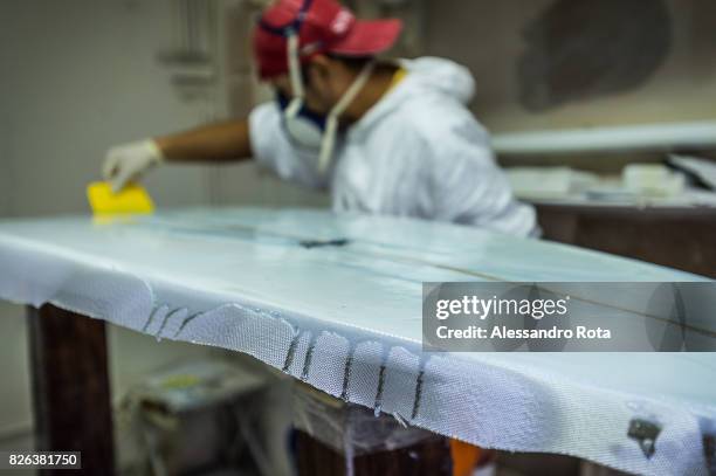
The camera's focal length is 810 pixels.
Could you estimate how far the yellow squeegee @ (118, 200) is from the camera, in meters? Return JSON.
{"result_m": 1.416}
